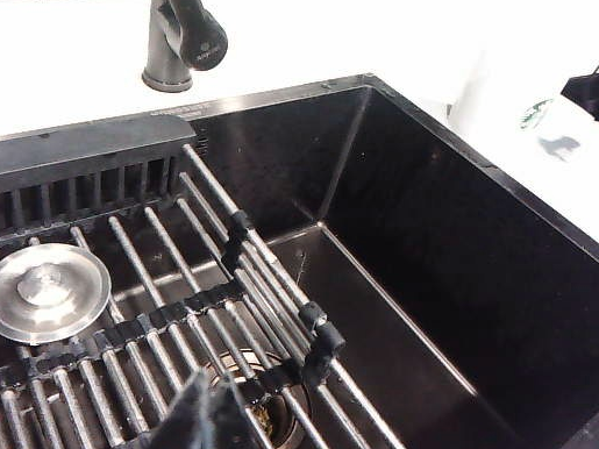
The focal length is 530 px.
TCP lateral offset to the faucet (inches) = left 2
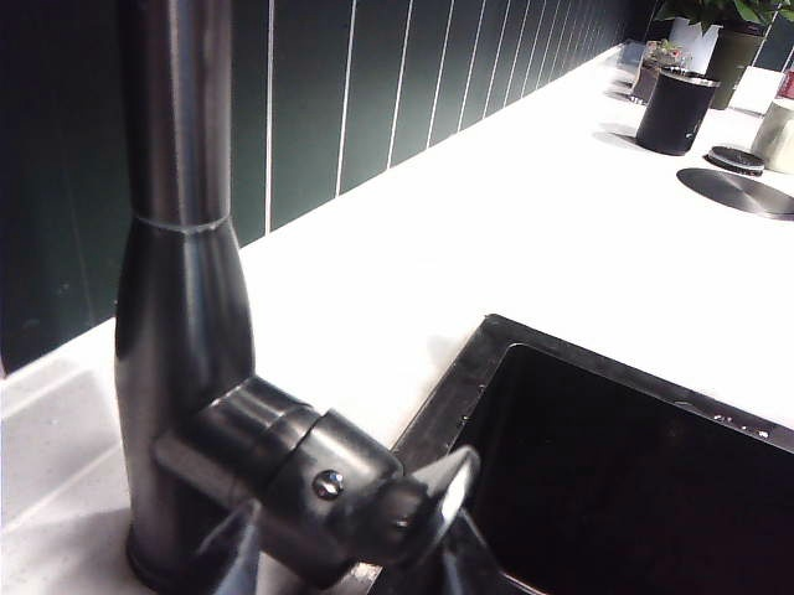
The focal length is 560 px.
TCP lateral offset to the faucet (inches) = left 2
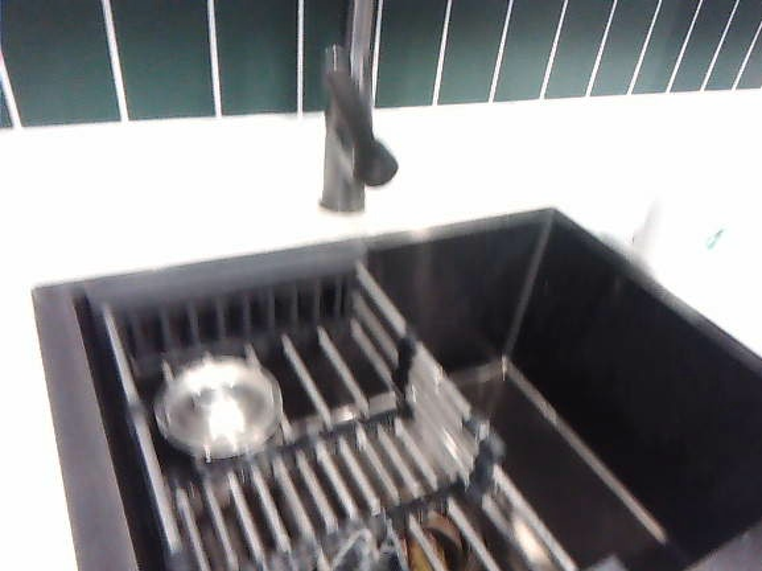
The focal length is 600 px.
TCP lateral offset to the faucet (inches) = left 2
